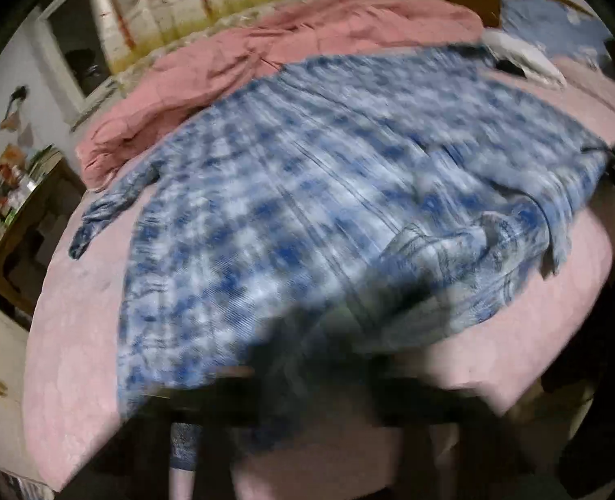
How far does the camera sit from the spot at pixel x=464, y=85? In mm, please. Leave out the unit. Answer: 291
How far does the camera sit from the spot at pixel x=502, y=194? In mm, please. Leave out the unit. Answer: 134
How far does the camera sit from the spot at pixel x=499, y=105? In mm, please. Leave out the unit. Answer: 226
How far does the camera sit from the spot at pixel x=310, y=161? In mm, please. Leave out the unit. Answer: 230
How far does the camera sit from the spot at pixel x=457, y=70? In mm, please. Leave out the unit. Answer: 328
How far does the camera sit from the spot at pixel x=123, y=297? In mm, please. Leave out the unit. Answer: 176
